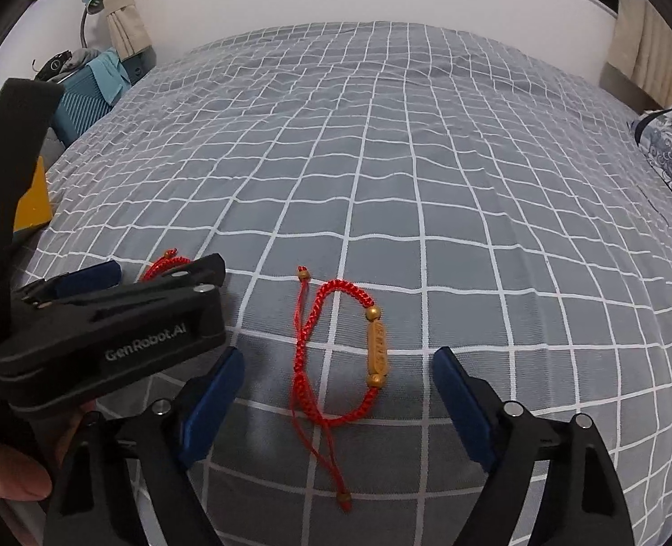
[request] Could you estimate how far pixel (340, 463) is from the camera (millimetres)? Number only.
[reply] 100
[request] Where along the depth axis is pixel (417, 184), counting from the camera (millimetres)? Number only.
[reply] 209
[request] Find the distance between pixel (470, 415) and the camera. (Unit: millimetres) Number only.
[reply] 72
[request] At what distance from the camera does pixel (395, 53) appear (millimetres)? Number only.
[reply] 470
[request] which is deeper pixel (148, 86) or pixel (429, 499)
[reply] pixel (148, 86)
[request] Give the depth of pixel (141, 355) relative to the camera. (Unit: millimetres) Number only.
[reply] 84
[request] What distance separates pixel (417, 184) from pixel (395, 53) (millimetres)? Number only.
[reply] 506
